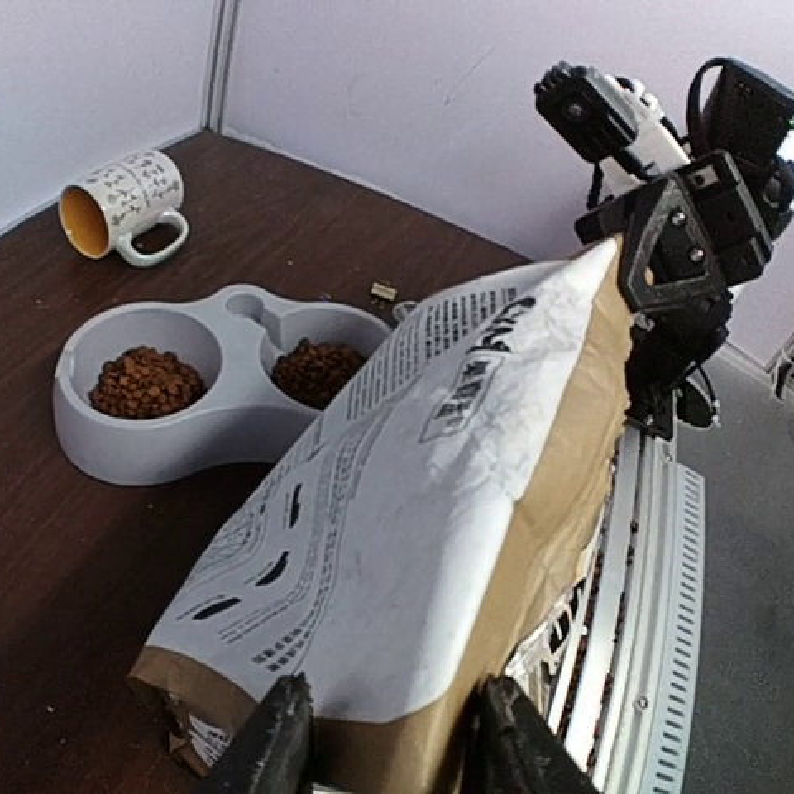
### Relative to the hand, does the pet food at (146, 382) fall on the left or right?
Left

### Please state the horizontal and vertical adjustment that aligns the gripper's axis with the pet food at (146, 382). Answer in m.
0.194 m left, 0.058 m down

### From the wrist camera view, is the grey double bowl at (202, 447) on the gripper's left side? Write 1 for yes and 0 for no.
1

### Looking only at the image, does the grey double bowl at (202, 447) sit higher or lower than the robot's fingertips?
Higher

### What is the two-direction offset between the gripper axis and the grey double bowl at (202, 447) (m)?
0.140 m left, 0.096 m down

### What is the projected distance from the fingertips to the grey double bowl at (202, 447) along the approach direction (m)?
0.280 m

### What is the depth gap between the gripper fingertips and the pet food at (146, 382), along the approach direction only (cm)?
31.5 cm

